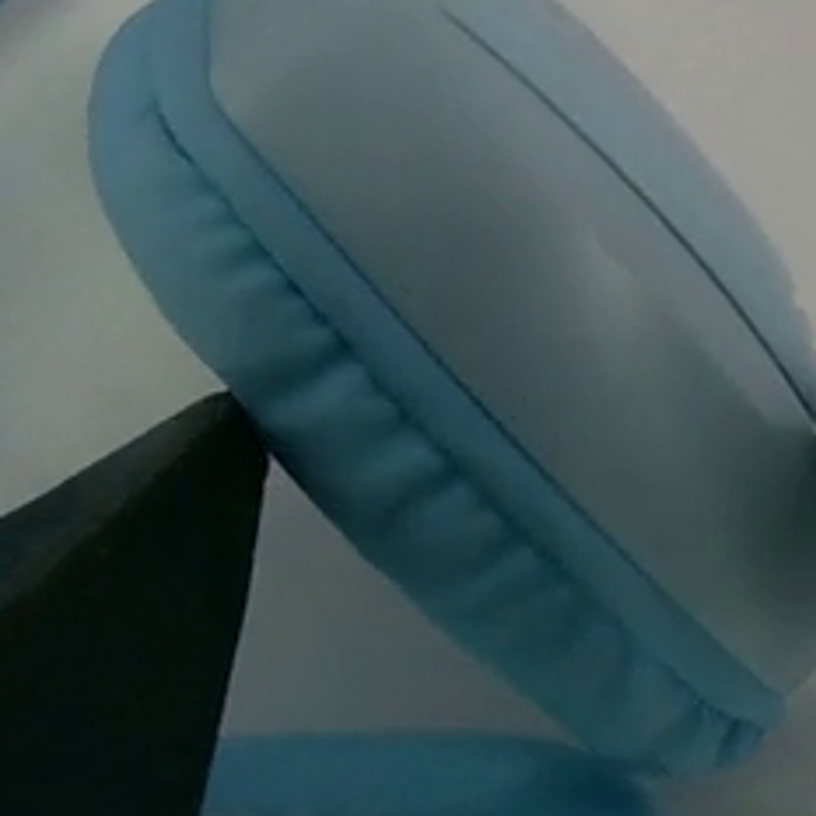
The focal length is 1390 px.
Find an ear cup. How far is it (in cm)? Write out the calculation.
Pixel: (513, 572)
Opposite edges: (106, 56), (680, 767)
Size in the image = √((680 - 106)² + (767 - 56)²) = 914 px
Real size ≈ 9.7 cm
Depth = focal length × real size / size in the image = 1390 × 9.7 / 914 = 14.8 cm
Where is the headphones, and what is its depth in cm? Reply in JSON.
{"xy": [506, 327], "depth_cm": 13.3}
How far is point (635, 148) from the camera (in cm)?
14.4
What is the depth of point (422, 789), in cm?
15.0
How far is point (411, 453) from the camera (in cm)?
13.3
